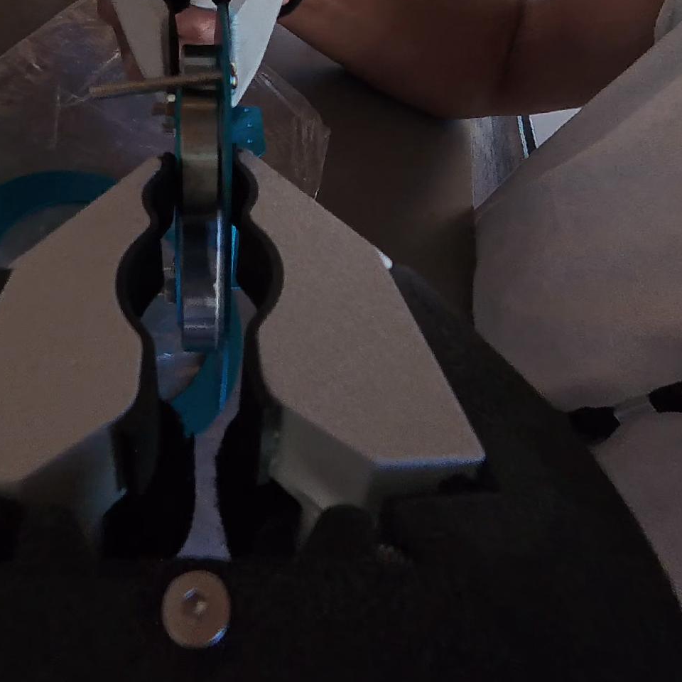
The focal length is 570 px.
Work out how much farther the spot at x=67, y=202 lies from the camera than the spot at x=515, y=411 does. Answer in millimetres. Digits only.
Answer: 126
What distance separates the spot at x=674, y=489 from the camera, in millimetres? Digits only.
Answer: 289
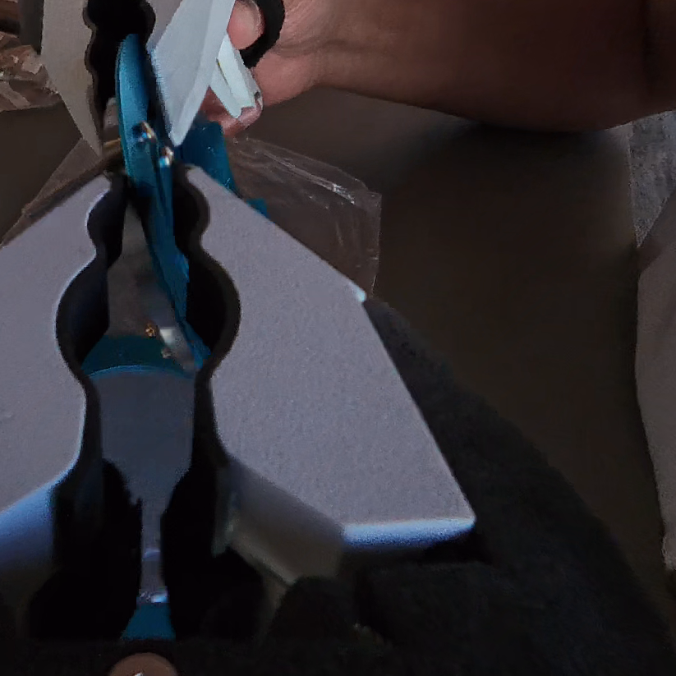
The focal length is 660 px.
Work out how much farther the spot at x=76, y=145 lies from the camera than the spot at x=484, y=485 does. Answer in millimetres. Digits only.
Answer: 251
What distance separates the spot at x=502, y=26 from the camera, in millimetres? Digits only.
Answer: 395
